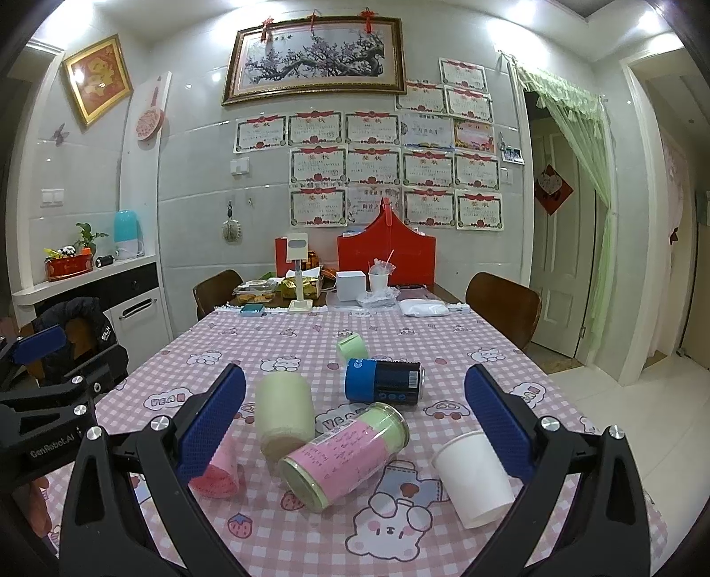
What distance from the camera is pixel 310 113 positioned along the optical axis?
1.155 meters

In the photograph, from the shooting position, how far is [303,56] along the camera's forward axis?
1.051m

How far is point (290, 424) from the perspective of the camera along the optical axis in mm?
262

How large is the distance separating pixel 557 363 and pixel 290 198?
7.313 feet

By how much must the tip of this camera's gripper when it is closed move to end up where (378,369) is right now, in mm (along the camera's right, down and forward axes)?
(34, 79, 251)

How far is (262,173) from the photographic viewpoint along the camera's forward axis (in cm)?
122.4

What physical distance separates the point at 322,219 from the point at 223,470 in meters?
1.200

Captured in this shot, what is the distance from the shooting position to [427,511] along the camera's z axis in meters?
0.201

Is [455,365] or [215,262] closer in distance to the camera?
[455,365]

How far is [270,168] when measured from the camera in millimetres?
1220

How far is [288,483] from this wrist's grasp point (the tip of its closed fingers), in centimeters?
20.1

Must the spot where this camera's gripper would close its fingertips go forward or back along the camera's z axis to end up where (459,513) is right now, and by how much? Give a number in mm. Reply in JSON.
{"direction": "forward", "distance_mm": 50}

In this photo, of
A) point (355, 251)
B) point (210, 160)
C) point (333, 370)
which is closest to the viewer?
point (333, 370)

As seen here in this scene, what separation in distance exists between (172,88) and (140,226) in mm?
891

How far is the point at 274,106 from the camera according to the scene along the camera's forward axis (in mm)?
1138

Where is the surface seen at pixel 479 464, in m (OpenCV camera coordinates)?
(0.117, 0.165, 0.198)

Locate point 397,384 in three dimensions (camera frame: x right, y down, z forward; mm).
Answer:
(61, 134, 365)

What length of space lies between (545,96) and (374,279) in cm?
160.2

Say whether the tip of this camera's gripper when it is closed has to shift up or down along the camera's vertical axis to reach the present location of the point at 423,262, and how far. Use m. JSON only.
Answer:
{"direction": "up", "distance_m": 0.146}

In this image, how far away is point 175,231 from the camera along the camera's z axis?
1278 millimetres

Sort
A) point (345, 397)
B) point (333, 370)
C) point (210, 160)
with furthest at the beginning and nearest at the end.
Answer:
point (210, 160)
point (333, 370)
point (345, 397)

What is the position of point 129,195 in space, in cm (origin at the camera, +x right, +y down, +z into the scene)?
(-136.9, -56.5, 117.4)

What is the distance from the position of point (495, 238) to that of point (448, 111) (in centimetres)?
72.4

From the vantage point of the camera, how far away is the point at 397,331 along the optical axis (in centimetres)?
67.0

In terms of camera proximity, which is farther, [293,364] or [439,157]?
[439,157]

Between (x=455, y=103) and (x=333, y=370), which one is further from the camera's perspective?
(x=455, y=103)

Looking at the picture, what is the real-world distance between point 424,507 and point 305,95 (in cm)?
155.2
